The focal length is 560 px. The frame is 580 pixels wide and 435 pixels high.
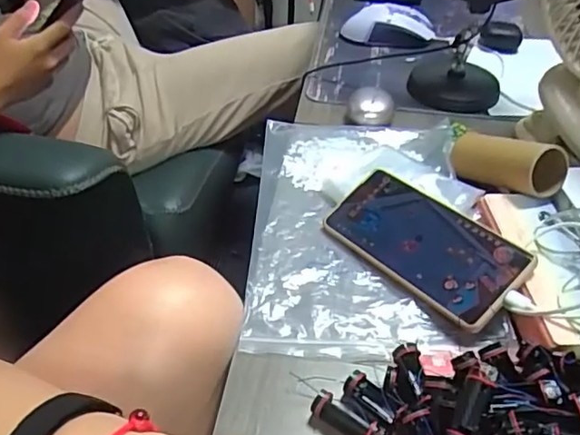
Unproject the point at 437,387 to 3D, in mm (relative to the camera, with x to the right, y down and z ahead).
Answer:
(90, 104, 335)

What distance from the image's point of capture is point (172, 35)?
56.40 inches

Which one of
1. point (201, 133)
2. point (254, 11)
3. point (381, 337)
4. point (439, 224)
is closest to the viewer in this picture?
point (381, 337)

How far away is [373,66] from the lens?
726mm

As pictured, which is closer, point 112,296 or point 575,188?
point 112,296

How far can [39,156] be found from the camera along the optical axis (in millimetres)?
829

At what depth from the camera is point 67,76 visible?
1125 mm

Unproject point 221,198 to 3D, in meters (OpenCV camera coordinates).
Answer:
(-0.216, -0.059, 1.779)

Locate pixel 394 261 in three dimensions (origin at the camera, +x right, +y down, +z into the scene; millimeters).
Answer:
(84, 36, 445)

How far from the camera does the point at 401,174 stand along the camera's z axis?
0.51 m

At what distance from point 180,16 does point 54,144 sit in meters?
0.68

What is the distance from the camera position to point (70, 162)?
2.729 ft

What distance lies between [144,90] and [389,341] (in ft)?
3.09

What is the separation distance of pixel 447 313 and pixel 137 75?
0.96m

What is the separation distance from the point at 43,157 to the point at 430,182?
0.59 metres

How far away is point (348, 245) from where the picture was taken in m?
0.47

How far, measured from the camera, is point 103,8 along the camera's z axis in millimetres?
1356

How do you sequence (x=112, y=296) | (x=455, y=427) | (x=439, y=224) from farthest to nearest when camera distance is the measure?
(x=439, y=224) → (x=112, y=296) → (x=455, y=427)

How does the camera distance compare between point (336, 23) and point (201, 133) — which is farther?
point (201, 133)

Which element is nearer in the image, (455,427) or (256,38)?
(455,427)

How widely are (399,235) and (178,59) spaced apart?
2.891 ft

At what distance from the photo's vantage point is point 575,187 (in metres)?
0.48

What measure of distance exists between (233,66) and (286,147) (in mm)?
655
